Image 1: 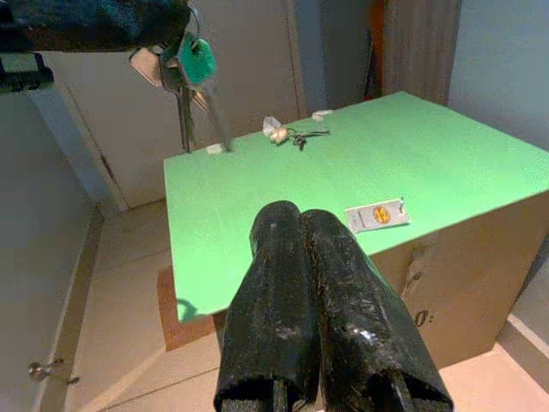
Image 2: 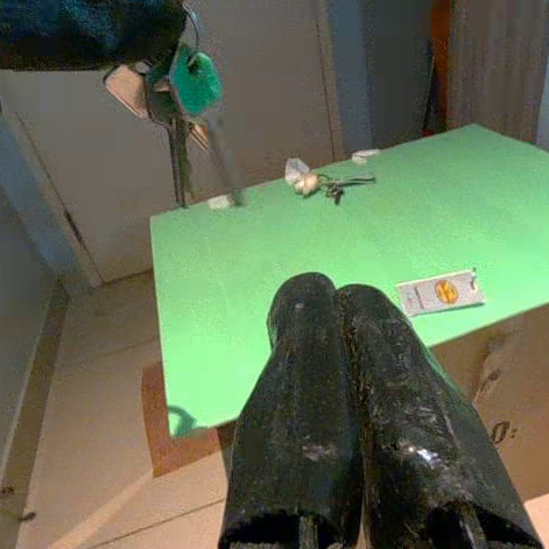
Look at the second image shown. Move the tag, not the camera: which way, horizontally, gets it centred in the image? Left
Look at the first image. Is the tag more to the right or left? Right
